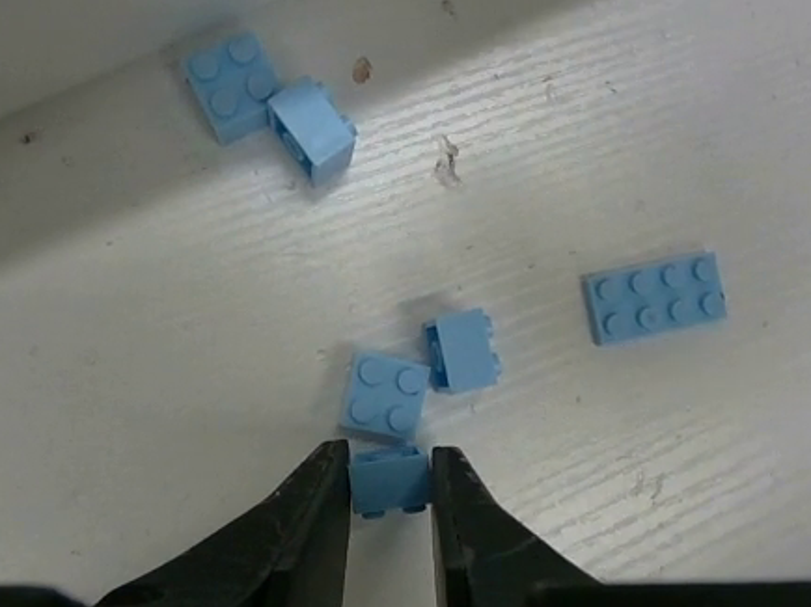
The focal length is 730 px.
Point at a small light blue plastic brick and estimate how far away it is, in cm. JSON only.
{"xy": [647, 298], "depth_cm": 16.7}
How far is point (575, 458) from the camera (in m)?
0.17
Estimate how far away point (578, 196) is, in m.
0.17
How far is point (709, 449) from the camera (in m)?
0.17
